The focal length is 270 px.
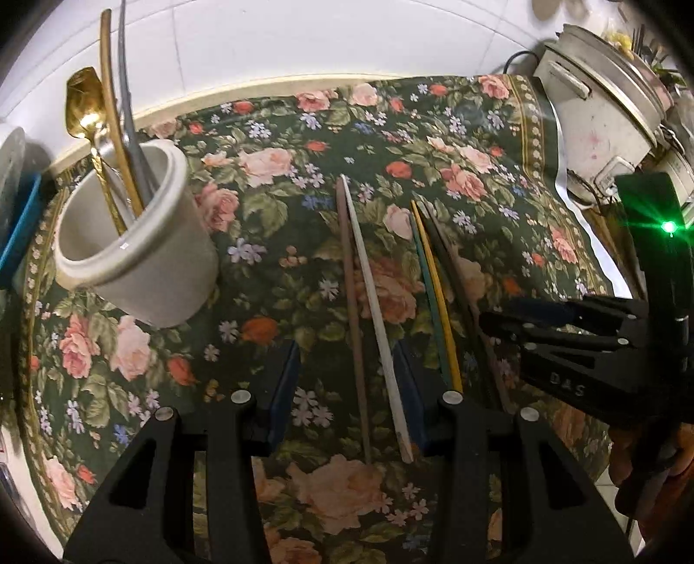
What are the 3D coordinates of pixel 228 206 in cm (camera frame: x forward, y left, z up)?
(20.5, 10.1, 6.2)

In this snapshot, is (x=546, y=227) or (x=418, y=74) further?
(x=418, y=74)

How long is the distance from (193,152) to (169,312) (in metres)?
0.193

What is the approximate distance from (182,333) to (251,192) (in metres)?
0.132

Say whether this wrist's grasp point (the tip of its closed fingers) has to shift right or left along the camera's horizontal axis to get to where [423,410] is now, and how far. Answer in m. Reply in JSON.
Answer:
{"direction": "right", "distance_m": 0.022}

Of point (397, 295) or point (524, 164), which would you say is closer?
point (397, 295)

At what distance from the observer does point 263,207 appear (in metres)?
0.209

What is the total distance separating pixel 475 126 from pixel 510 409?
0.352m

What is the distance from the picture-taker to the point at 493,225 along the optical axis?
23.2cm

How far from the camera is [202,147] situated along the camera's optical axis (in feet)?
0.778

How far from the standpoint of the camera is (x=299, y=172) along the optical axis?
0.764ft

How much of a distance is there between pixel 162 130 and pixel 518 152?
48.7 cm

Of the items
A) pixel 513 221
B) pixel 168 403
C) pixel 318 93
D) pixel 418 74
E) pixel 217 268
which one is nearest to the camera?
pixel 168 403

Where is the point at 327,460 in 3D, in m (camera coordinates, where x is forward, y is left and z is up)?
(0.135, 0.012, -0.110)

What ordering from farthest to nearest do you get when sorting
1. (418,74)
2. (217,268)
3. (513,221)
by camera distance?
1. (418,74)
2. (513,221)
3. (217,268)

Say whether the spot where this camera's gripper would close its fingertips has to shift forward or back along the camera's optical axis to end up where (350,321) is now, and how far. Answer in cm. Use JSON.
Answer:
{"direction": "forward", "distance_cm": 4.6}

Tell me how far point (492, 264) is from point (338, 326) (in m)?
0.144

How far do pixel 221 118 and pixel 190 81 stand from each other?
0.231 ft

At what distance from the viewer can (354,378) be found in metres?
0.161

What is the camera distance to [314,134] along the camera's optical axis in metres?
0.265

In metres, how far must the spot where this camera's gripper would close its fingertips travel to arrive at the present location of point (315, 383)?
0.044

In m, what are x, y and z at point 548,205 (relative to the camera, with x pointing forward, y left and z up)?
(0.286, -0.281, 0.105)

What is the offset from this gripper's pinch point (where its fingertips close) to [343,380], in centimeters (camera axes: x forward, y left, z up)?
(2.9, 0.3, -2.8)

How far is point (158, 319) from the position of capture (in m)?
0.141

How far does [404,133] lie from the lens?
0.290 meters

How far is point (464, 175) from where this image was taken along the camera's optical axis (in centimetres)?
27.0

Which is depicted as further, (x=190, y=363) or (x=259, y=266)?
(x=259, y=266)
